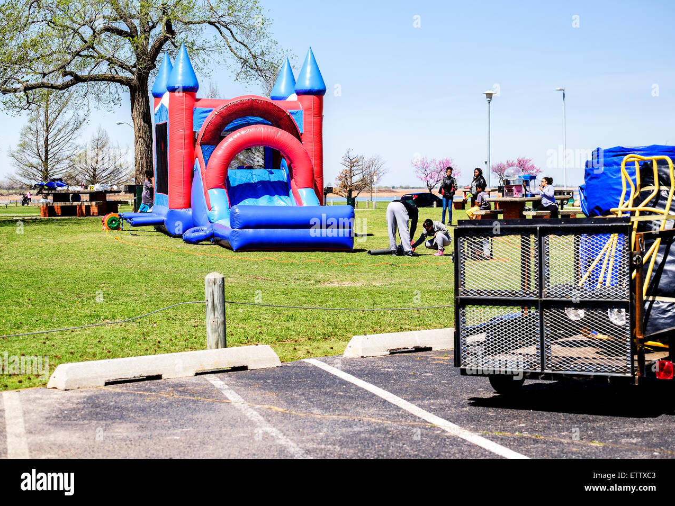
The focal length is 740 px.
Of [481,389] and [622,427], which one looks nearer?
[622,427]

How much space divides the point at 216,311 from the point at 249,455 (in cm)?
329

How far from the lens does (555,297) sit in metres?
6.09

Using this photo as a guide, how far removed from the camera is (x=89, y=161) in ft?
247

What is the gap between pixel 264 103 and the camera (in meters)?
21.7

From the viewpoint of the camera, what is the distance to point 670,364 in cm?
598

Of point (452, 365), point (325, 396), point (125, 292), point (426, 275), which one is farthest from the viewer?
point (426, 275)

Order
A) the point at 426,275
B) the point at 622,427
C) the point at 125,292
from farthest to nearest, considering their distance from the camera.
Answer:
1. the point at 426,275
2. the point at 125,292
3. the point at 622,427

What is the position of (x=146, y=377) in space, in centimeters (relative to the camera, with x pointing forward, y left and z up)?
(729, 188, -122)

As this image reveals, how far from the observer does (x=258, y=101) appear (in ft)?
70.4

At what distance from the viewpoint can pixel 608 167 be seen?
7.06 meters

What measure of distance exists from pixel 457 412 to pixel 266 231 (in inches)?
475

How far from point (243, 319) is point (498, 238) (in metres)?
4.87

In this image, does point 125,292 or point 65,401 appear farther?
point 125,292

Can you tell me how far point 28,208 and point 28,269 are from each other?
42.8 m

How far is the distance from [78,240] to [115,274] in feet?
20.9

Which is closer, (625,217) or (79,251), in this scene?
(625,217)

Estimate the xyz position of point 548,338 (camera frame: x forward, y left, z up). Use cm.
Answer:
(610, -174, -70)

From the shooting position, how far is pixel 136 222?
72.2 ft

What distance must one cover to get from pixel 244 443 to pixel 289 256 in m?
12.0

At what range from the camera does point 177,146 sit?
21755 millimetres

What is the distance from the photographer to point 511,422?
592 cm

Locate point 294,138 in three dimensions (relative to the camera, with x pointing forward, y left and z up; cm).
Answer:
(2119, 124, 326)
